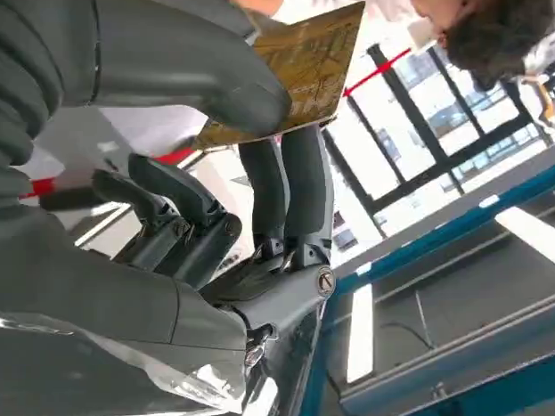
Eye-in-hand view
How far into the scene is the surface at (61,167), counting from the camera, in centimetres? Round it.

The camera is 108 cm from the surface at (61,167).

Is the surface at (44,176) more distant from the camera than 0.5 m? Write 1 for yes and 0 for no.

1

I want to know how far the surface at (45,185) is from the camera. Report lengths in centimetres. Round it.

Looks like 113 cm.

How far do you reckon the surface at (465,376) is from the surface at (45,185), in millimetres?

Roughly 2081 mm.

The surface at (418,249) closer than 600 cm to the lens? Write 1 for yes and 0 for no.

1

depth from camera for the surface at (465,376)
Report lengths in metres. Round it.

Estimated at 1.97 m.

